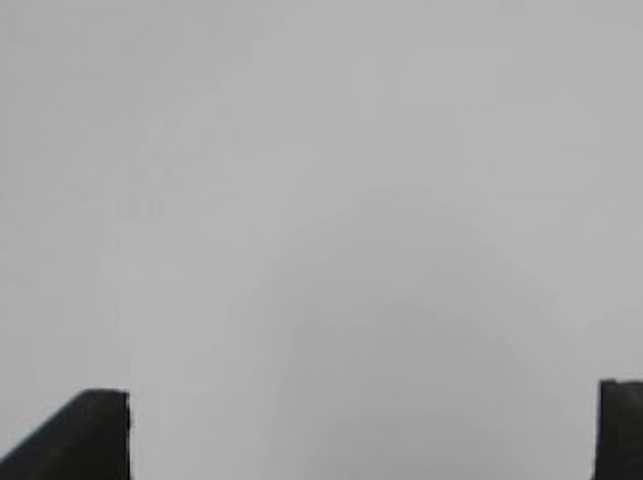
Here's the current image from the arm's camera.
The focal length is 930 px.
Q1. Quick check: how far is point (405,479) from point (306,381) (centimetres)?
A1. 6

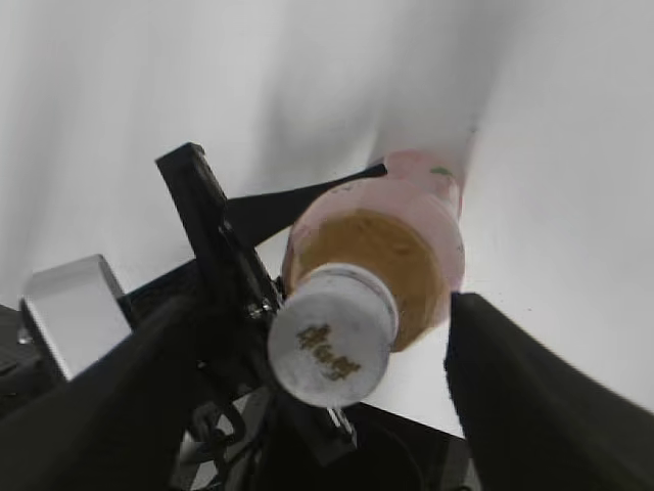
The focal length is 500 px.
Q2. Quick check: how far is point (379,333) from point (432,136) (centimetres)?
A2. 23

